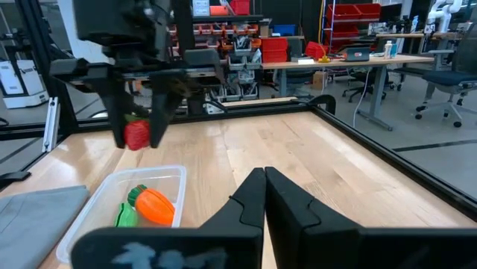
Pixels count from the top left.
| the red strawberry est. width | 2.8 cm |
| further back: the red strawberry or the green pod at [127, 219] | The green pod |
